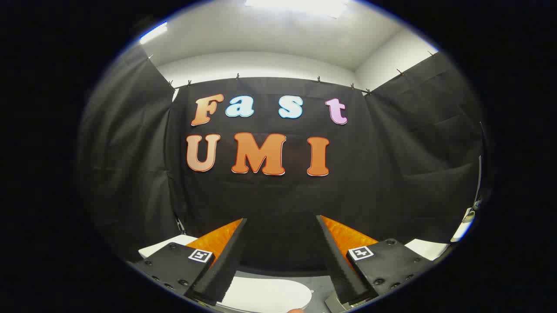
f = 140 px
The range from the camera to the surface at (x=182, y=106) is 1089 millimetres.
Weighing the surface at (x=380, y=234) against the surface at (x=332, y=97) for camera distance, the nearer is the surface at (x=380, y=234).
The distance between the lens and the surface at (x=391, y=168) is 953 millimetres.
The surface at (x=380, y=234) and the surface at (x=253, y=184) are 1160 millimetres apart.
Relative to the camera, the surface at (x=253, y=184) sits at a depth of 975 millimetres.
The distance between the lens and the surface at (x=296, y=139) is 1071 millimetres.
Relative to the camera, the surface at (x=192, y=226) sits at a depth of 962 millimetres.
